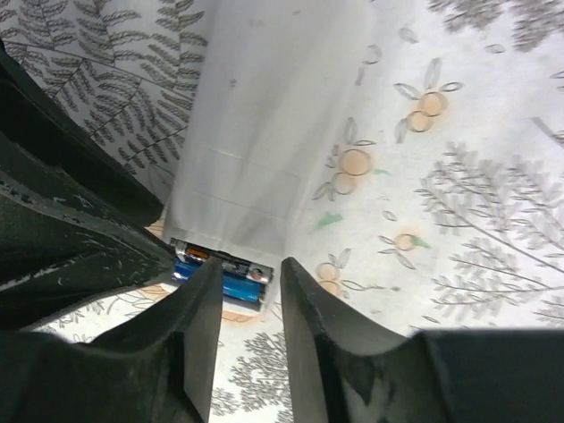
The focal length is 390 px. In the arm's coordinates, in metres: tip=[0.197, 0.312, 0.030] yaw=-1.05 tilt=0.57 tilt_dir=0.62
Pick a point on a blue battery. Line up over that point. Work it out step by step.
Blue battery: at (242, 290)
Spot straight below the gripper: (252, 256)
Error right in the image ≈ -0.005 m
Error up in the image ≈ -0.017 m
Image right, in the arm's axes = (cos(yaw), sin(yaw)) = (cos(-1.05), sin(-1.05)) = (0.498, -0.867)
Image up, in the arm's axes = (-sin(yaw), cos(yaw)) = (0.867, 0.498)
Move = error right * image right + error up * image up = -0.005 * (0.498, -0.867) + (-0.017) * (0.867, 0.498) = (-0.017, -0.004) m
Goal = tip + move = (0.197, 0.312) + (-0.017, -0.004) = (0.180, 0.308) m
Length of the move = sqrt((-0.017)^2 + (-0.004)^2) = 0.017 m
Lined up before the move (within 0.02 m)? 0.017 < 0.02, so yes
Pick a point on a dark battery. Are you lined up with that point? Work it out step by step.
Dark battery: at (192, 254)
Spot straight below the gripper: (252, 256)
Error right in the image ≈ -0.026 m
Error up in the image ≈ 0.000 m
Image right, in the arm's axes = (cos(yaw), sin(yaw)) = (cos(-1.05), sin(-1.05)) = (0.498, -0.867)
Image up, in the arm's axes = (-sin(yaw), cos(yaw)) = (0.867, 0.498)
Move = error right * image right + error up * image up = -0.026 * (0.498, -0.867) + 0.000 * (0.867, 0.498) = (-0.013, 0.023) m
Goal = tip + move = (0.197, 0.312) + (-0.013, 0.023) = (0.184, 0.335) m
Length of the move = sqrt((-0.013)^2 + 0.023^2) = 0.026 m
Lined up (within 0.02 m)? 0.026 >= 0.02, so no
